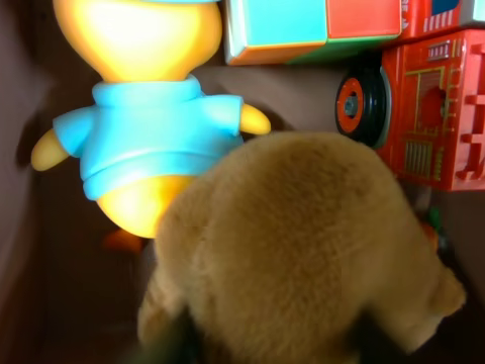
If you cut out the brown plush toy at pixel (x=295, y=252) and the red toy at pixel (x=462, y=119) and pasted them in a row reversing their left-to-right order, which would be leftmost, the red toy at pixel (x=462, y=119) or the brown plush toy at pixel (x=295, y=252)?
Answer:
the red toy
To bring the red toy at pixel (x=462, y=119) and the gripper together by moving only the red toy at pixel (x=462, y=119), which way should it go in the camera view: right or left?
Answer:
left
